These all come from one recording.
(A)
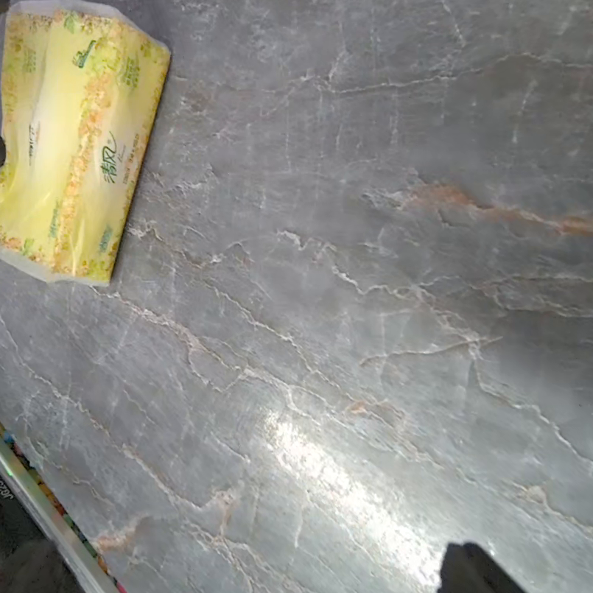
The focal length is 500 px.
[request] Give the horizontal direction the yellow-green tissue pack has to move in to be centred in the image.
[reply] Right
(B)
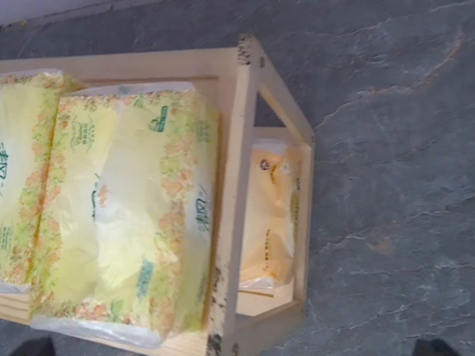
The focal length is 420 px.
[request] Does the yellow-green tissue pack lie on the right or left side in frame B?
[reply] Left
